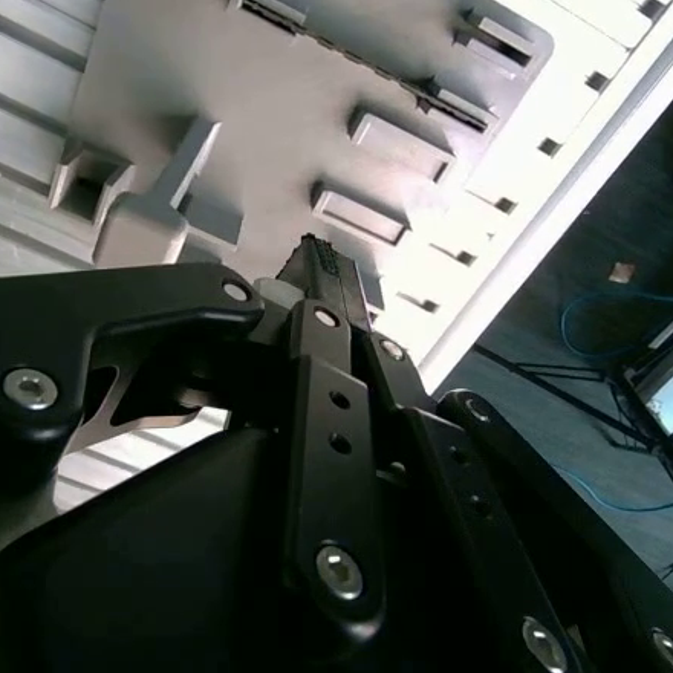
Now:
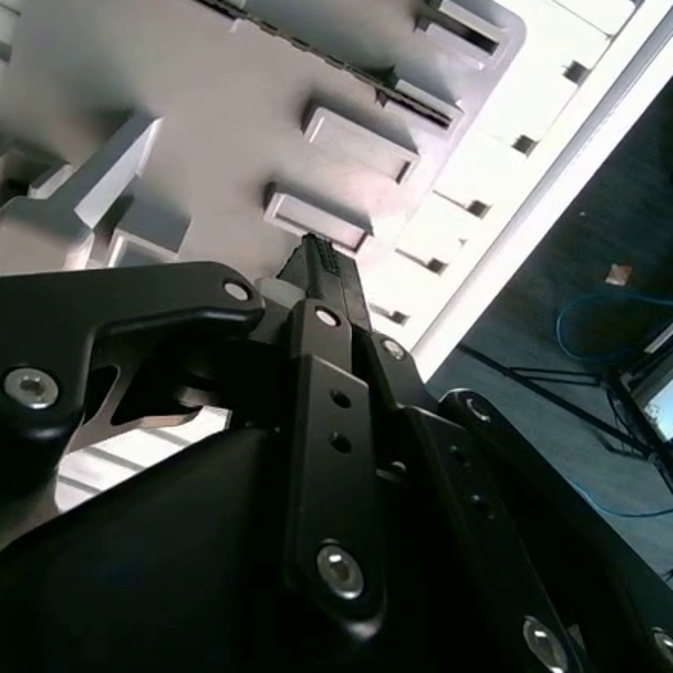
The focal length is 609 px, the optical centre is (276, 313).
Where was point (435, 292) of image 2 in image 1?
[464, 283]
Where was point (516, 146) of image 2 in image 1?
[541, 147]
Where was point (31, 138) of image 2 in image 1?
[100, 141]
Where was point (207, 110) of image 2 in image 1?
[263, 116]
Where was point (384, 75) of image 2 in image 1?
[425, 84]
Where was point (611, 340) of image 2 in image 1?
[614, 337]
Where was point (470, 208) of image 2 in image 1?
[498, 205]
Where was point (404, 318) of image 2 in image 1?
[435, 307]
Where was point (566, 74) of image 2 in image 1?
[588, 82]
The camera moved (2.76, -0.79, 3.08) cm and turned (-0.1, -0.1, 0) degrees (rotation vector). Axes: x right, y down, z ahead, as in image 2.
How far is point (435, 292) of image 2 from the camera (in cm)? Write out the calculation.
Same point in image 1: (464, 283)
Lens distortion: small
With the camera's turn undone = (464, 283) rotated by (0.1, 0.1, 0) degrees = (465, 282)
Shift in x = 465 - 435 = 30 px
Pixels from centre = 465 - 276 = 189 px
Depth = (focal length * move right - pixels from centre * move ahead) / shift = (609 * 2.76 - 189 * 3.08) / 30 = (1680.84 - 582.12) / 30 = 1098.72 / 30 = 36.6 cm
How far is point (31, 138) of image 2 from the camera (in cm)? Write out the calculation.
Same point in image 1: (100, 141)
Lens distortion: small
With the camera's turn undone = (100, 141) rotated by (0.1, 0.1, 0) degrees = (101, 140)
Shift in x = 101 - 31 = 70 px
Pixels from centre = 101 - 276 = -175 px
Depth = (focal length * move right - pixels from centre * move ahead) / shift = (609 * 2.76 - (-175) * 3.08) / 70 = (1680.84 - (-539)) / 70 = 2219.84 / 70 = 31.7 cm
